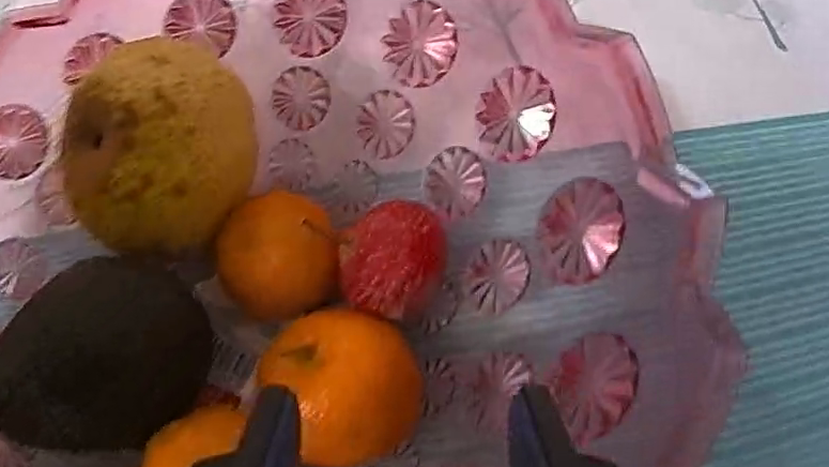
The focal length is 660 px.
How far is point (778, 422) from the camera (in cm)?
18.0
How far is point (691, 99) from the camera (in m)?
0.242
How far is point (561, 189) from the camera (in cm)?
18.0
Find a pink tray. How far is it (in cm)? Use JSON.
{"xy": [397, 63], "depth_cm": 21.7}
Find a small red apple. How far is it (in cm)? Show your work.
Location: (397, 246)
Opposite edges: (393, 200), (393, 319)
Size in the image = 319 − 200 = 119 px
Physical size ≈ 3.4 cm
Depth = focal length × physical size / size in the image = 660 × 3.4 / 119 = 18.9 cm
